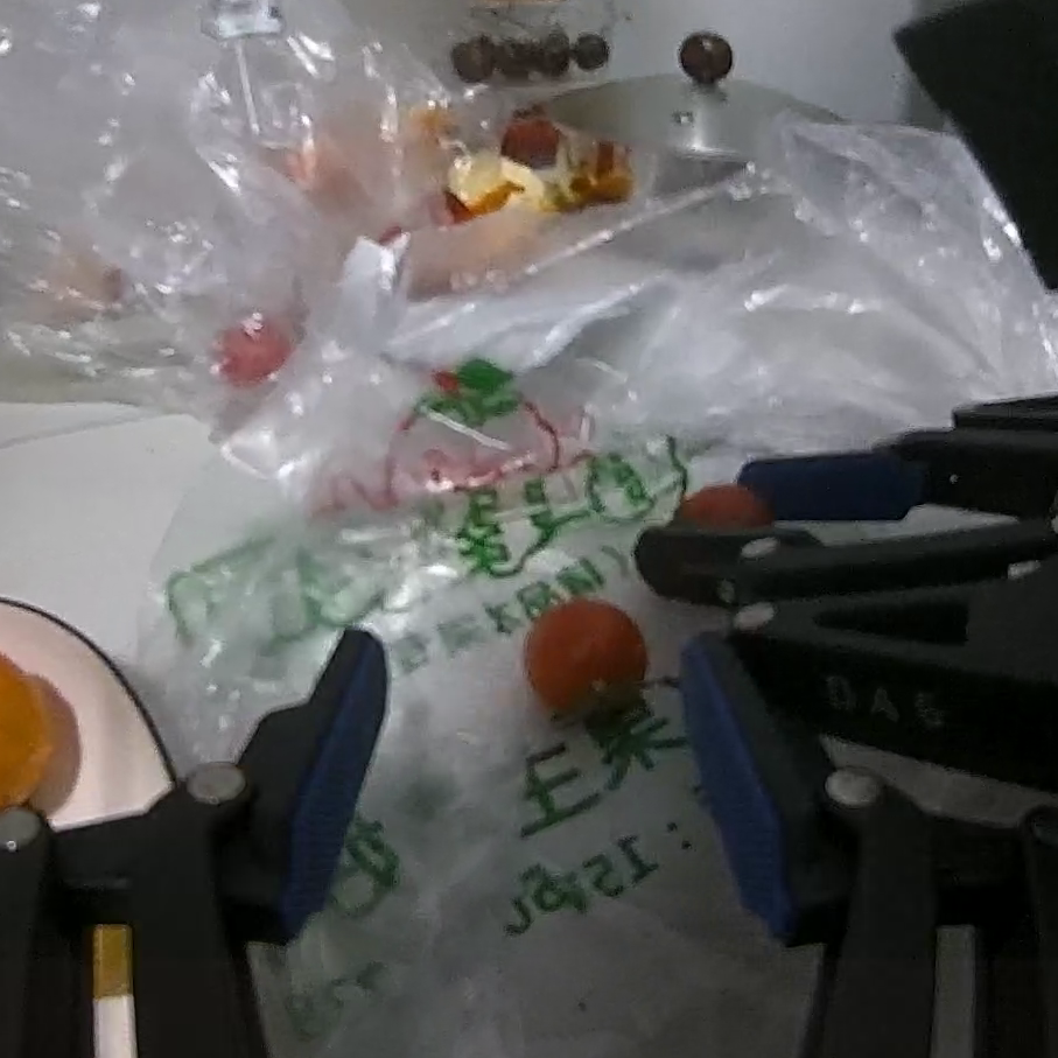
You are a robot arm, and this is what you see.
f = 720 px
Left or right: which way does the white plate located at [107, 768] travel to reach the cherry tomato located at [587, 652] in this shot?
Right
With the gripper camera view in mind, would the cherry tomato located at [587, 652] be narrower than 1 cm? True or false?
False
